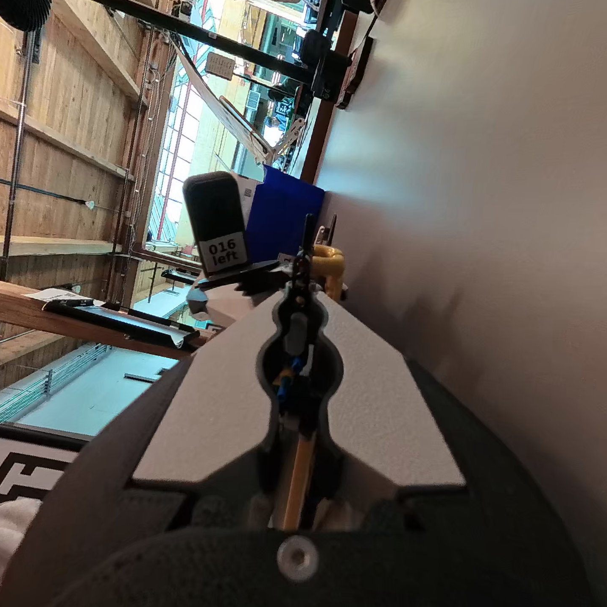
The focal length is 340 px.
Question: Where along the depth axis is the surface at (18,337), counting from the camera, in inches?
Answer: Estimated at 165.1 inches.

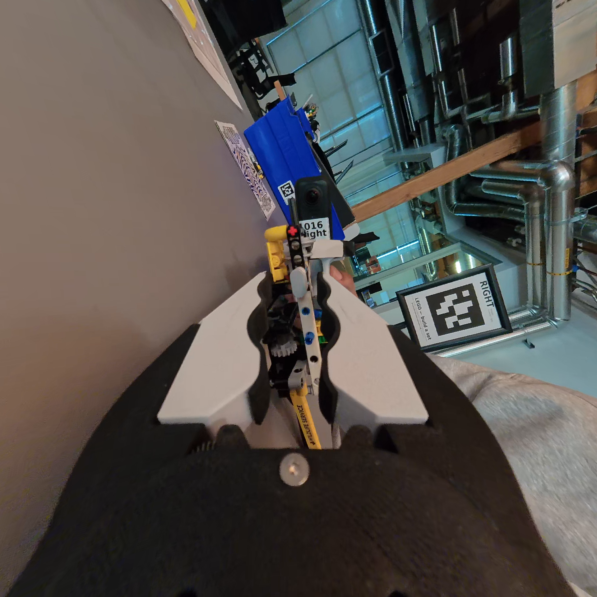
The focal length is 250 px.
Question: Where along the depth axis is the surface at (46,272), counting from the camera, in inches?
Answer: Estimated at 3.5 inches.

